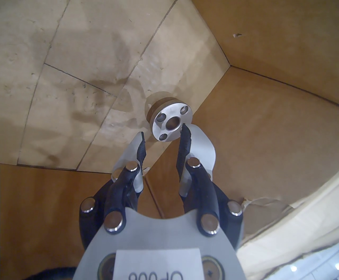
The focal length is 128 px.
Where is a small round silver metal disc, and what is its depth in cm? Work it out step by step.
Location: (170, 122)
Edge pixels: (154, 135), (181, 101)
Size in the image = √((181 − 154)² + (135 − 101)²) = 43 px
Physical size ≈ 5.2 cm
Depth = focal length × physical size / size in the image = 128 × 5.2 / 43 = 15.5 cm
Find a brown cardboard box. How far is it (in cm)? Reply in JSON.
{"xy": [265, 119], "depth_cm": 12.6}
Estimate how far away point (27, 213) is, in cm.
10.4
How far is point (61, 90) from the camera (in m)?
0.10
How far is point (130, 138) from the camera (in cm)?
17.0
